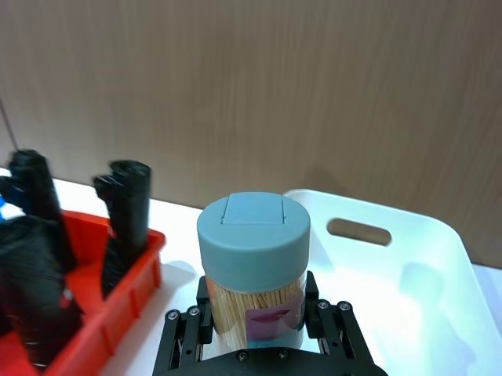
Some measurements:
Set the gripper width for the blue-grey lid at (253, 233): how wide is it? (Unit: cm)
The blue-grey lid at (253, 233) is roughly 3.9 cm across.
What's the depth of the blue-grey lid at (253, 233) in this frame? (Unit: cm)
The range from the camera to the blue-grey lid at (253, 233) is 10.7 cm.
